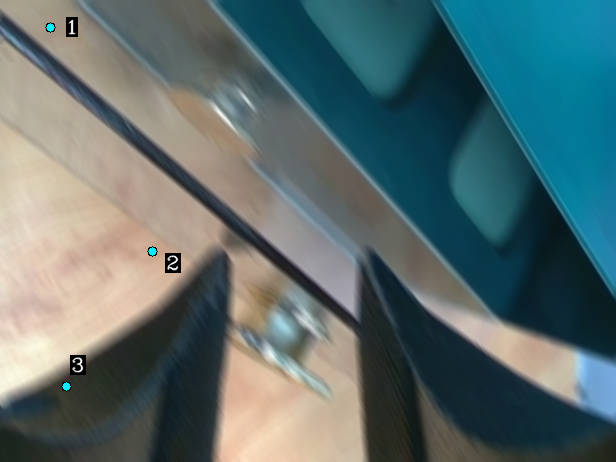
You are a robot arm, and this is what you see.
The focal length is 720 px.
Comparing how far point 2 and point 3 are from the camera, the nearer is point 3.
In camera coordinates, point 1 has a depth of 25cm.
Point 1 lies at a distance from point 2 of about 10cm.
